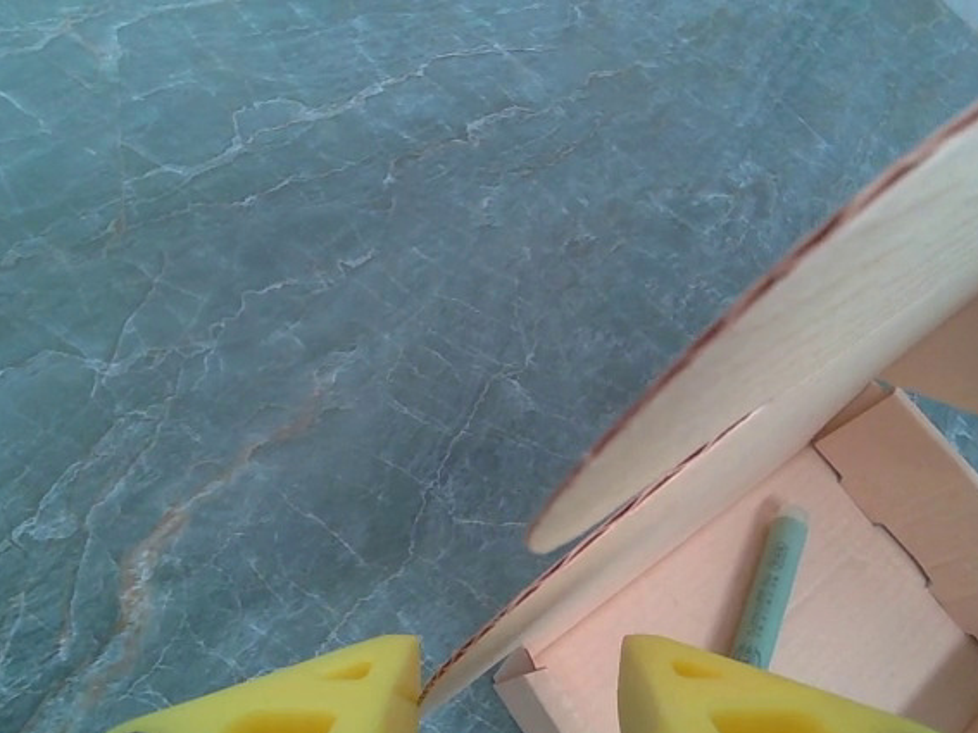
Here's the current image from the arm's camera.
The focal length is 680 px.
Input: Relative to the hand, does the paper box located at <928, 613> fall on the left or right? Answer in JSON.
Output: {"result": "right"}
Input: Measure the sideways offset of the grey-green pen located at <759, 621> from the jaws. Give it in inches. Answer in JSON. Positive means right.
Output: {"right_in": 2.9}
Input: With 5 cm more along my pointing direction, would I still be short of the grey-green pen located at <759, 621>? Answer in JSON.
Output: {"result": true}
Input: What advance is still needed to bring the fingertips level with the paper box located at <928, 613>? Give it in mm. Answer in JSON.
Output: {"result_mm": 115}
